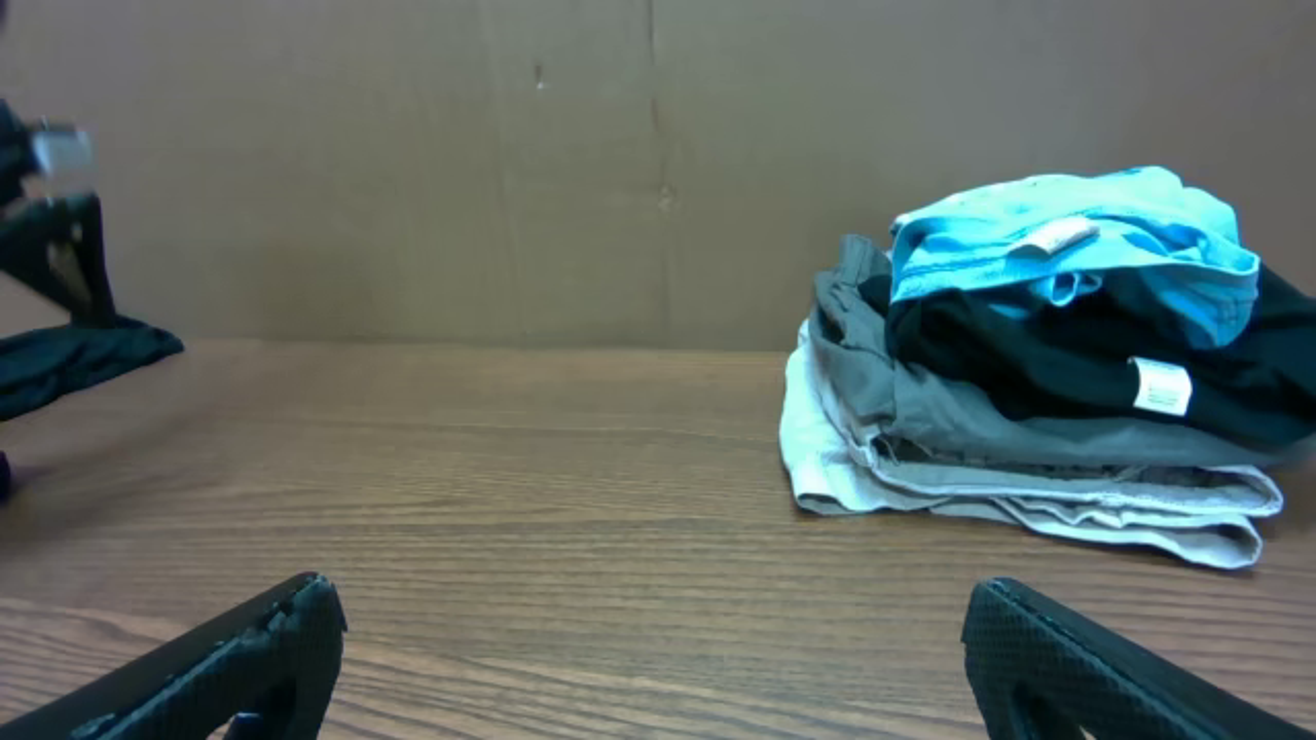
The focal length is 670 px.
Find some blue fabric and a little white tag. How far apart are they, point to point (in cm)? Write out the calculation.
Blue fabric: at (1166, 227), depth ≈ 36.3 cm
Little white tag: at (1162, 379), depth ≈ 36.3 cm
Gap across the image ≈ 8.4 cm
Depth gap = 36.3 - 36.3 = 0.0 cm
Straight-line distance = sqrt(gap across the image^2 + depth gap^2) = sqrt(8.4^2 + 0.0^2) = 8.4 cm
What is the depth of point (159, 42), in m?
0.610
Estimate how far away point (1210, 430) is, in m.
0.364
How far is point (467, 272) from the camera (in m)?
0.667
